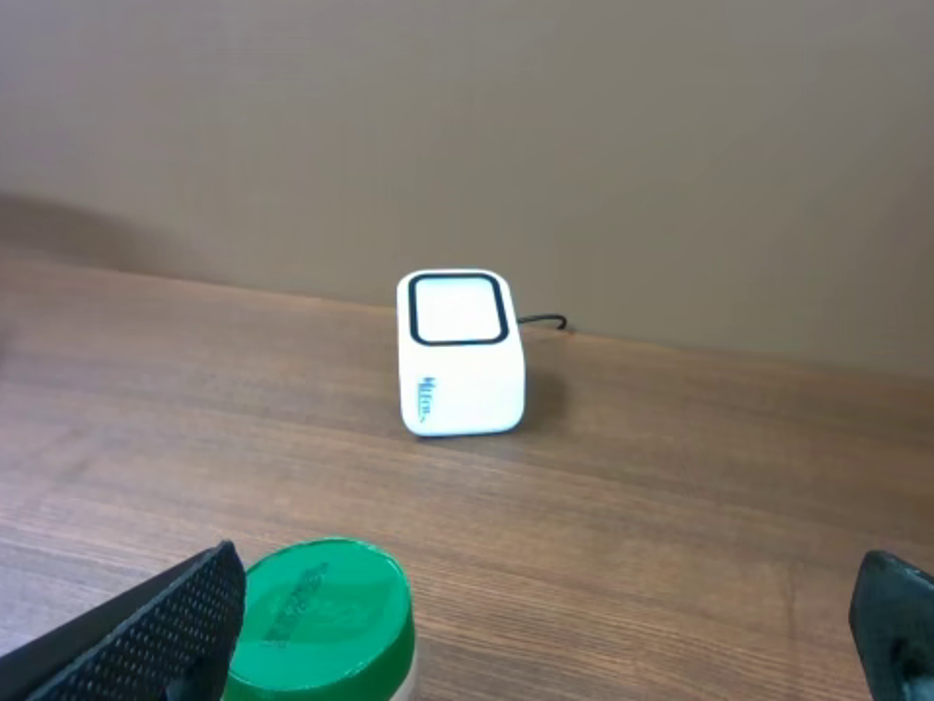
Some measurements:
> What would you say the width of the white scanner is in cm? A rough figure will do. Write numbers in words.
Nine centimetres.
